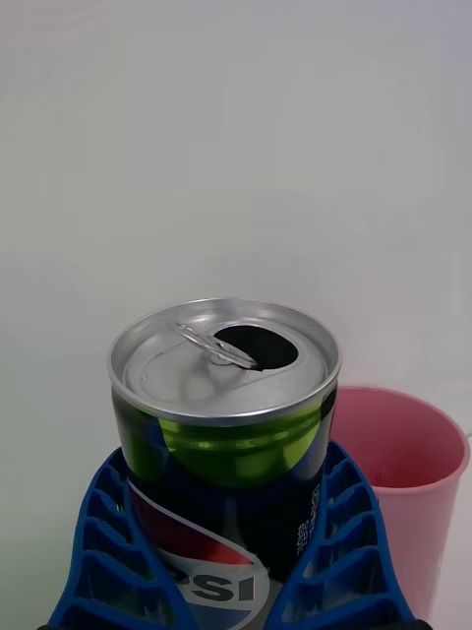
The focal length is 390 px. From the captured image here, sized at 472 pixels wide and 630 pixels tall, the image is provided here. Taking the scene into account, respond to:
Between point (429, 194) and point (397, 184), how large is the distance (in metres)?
0.056

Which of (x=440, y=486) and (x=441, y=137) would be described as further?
(x=441, y=137)

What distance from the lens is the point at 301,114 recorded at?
337 millimetres

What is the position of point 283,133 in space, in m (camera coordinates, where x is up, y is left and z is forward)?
(0.159, -0.043, 0.333)

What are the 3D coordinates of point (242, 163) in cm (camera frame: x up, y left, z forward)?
(12.7, -0.6, 32.0)

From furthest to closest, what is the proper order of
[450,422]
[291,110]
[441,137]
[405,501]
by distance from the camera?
[441,137]
[450,422]
[291,110]
[405,501]

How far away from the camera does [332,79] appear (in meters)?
0.345

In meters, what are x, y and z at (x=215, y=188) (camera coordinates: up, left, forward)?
(0.105, 0.015, 0.315)

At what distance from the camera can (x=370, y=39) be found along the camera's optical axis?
35.5 centimetres

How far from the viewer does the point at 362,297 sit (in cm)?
43.7

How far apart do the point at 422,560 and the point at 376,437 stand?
13.8cm

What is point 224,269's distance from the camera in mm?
337

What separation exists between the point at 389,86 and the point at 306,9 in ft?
0.386

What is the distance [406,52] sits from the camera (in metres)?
0.380

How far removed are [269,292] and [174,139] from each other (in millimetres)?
156

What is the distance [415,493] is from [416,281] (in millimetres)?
272

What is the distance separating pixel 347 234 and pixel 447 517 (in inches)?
10.86

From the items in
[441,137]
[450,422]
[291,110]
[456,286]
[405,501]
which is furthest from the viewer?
[456,286]

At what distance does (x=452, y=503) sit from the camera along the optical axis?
0.328 meters

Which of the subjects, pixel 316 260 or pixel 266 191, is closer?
pixel 266 191

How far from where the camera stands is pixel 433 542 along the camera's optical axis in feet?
1.080

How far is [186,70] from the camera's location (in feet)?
0.935

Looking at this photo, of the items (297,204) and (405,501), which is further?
(297,204)
